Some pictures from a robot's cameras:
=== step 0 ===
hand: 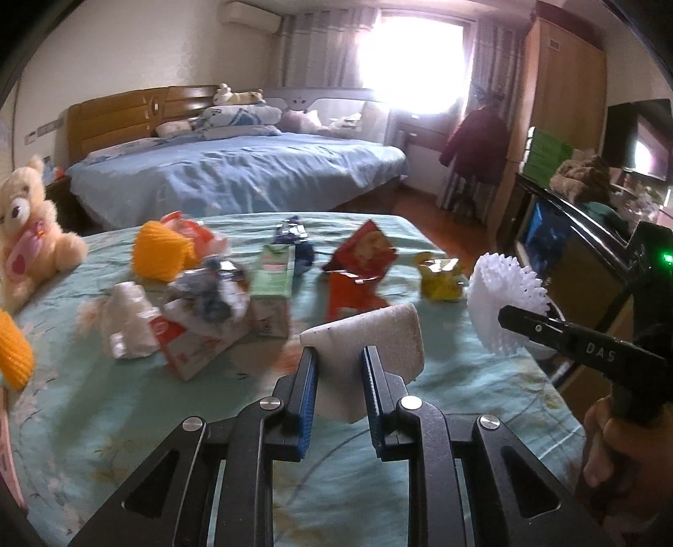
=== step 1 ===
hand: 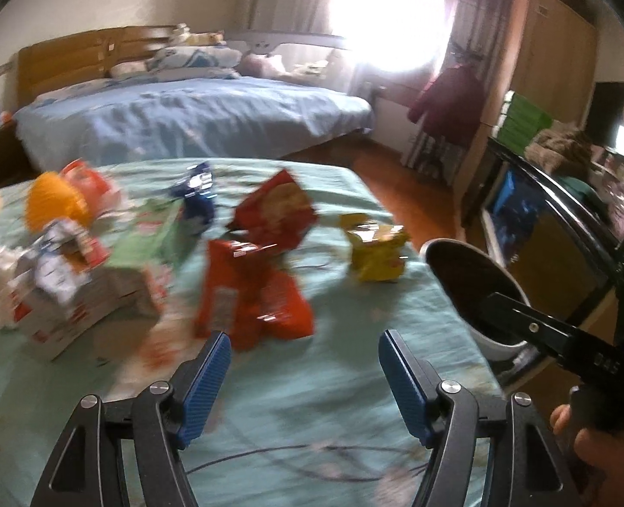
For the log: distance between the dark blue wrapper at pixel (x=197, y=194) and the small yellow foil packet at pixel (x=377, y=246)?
15.5 cm
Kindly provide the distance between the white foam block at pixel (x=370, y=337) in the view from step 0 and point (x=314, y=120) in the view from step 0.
199.5 cm
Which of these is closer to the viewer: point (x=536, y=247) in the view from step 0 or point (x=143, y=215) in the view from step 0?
point (x=143, y=215) in the view from step 0
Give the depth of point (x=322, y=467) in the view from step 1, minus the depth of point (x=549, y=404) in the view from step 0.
-6.8 cm
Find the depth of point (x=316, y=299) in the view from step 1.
20.8 cm
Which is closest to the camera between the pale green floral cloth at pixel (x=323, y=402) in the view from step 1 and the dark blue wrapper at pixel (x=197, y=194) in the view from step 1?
the pale green floral cloth
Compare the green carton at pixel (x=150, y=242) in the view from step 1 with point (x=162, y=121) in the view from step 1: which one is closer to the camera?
the green carton at pixel (x=150, y=242) in the view from step 1
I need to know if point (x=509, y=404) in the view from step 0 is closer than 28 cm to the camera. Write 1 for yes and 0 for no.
1
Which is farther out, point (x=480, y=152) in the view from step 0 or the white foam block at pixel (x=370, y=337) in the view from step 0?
point (x=480, y=152) in the view from step 0
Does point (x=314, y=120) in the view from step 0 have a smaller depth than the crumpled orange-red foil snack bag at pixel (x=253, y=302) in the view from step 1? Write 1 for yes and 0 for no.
0
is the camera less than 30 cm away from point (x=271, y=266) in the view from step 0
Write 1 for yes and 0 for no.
1
